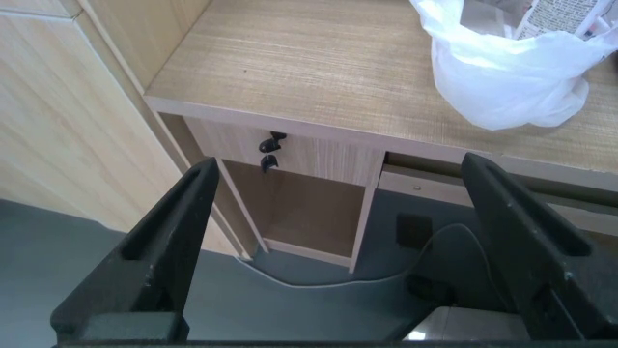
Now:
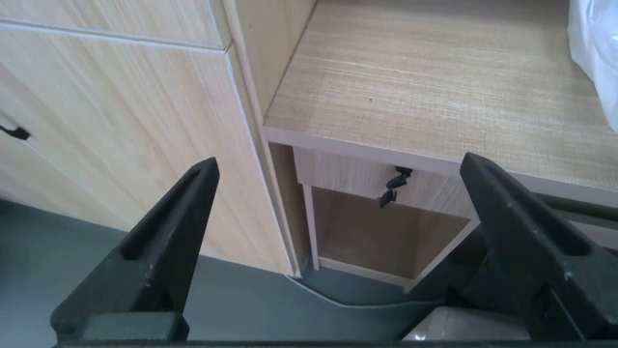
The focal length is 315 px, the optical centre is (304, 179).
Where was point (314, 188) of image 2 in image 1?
[225, 162]
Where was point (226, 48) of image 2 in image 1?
[74, 17]
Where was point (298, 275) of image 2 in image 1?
[247, 258]
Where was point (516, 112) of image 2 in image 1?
[373, 79]
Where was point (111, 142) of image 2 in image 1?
[25, 117]
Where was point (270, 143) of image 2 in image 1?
[161, 113]
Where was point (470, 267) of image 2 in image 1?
[415, 248]
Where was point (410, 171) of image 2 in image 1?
[281, 135]
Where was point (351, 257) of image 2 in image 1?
[295, 238]
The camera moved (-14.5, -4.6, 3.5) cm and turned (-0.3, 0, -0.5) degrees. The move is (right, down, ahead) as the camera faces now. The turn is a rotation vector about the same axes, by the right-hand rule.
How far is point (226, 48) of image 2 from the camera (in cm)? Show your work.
Same point in image 1: (74, 17)
Lens distortion: small
Corrected for the turn = (74, 17) rotated by (0.3, 0, 0.5) degrees = (75, 13)
Disparity in x = 75 − 226 = -151 px
Pixels from centre = 75 − 304 = -229 px
Depth = (focal length × move right − pixels from centre × move ahead) ÷ disparity = (315 × (-14.5) − (-229) × 3.5) ÷ (-151) = (-4567.5 − (-801.5)) ÷ (-151) = -3766 ÷ (-151) = 24.9 cm
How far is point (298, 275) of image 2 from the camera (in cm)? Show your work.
Same point in image 1: (247, 258)
Lens distortion: small
Corrected for the turn = (247, 258) rotated by (0.3, 0, 0.5) degrees = (246, 256)
Disparity in x = 246 − 298 = -52 px
Pixels from centre = 246 − 304 = -58 px
Depth = (focal length × move right − pixels from centre × move ahead) ÷ disparity = (315 × (-14.5) − (-58) × 3.5) ÷ (-52) = (-4567.5 − (-203)) ÷ (-52) = -4364.5 ÷ (-52) = 83.9 cm
